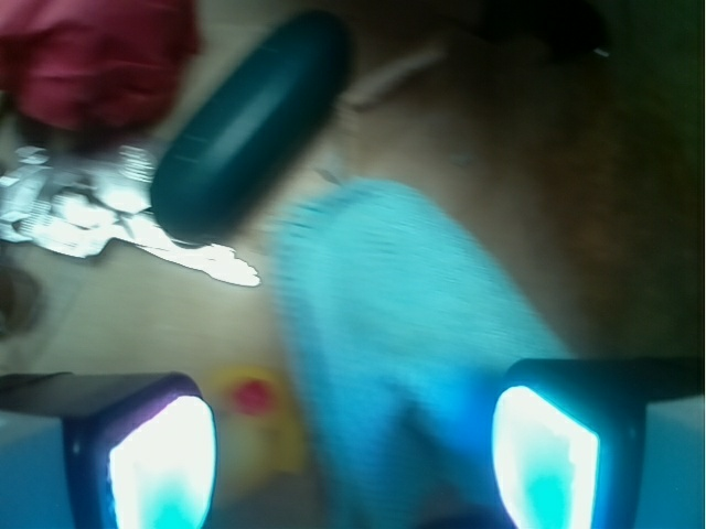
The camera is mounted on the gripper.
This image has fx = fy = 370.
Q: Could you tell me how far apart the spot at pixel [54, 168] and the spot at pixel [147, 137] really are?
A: 26mm
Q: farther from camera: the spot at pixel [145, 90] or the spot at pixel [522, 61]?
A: The spot at pixel [522, 61]
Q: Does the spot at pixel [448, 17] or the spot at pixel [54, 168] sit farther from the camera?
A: The spot at pixel [448, 17]
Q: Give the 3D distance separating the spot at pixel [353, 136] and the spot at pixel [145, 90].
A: 56mm
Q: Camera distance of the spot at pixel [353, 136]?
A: 106mm
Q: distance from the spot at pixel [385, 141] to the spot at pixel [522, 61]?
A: 51mm
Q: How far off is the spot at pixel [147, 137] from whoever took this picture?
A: 99mm
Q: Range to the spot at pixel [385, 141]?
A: 109mm
